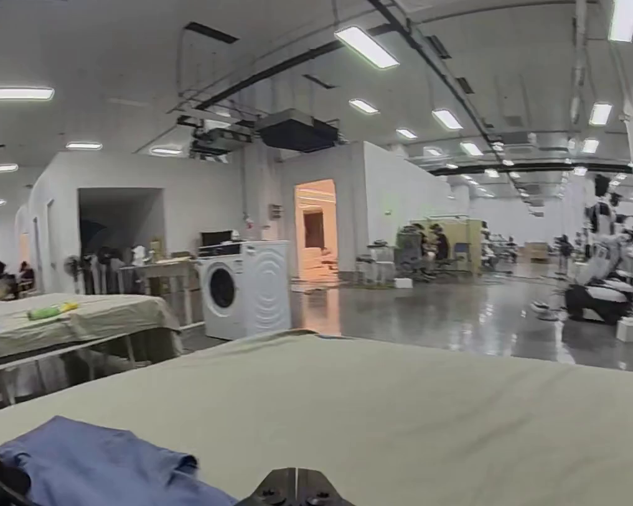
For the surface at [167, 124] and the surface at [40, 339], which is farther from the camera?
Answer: The surface at [167, 124]
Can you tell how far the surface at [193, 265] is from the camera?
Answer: Approximately 10.4 feet
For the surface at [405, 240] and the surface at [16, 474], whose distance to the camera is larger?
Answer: The surface at [405, 240]
